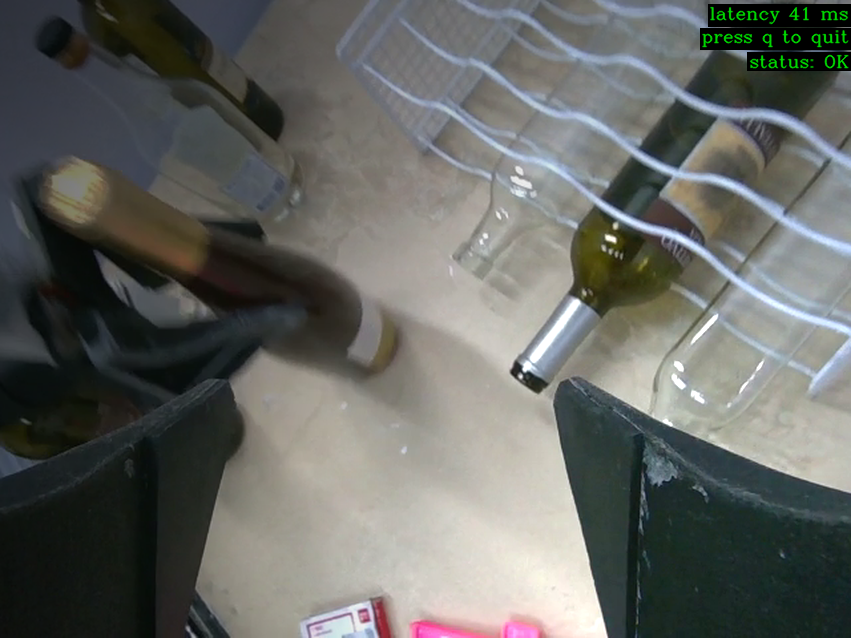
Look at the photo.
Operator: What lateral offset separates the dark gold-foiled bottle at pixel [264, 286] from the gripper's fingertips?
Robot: left by 70 mm
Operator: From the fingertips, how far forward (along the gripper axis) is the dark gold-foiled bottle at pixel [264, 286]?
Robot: 126 mm
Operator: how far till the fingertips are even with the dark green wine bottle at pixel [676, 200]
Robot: 204 mm
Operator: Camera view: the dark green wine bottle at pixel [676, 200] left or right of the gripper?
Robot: right
